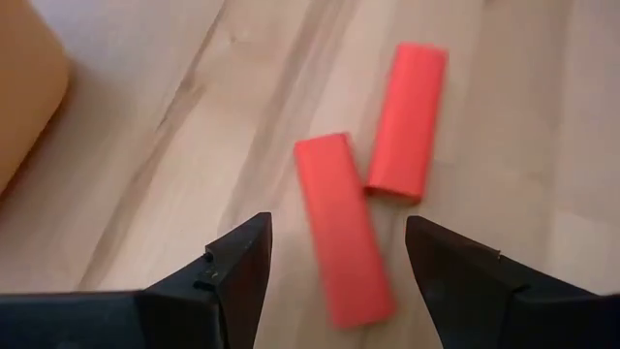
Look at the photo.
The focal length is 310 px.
Quick sanity check: is the red block at 360,300 closer than 2 in to the end effector tips?
[A] Yes
[B] No
A
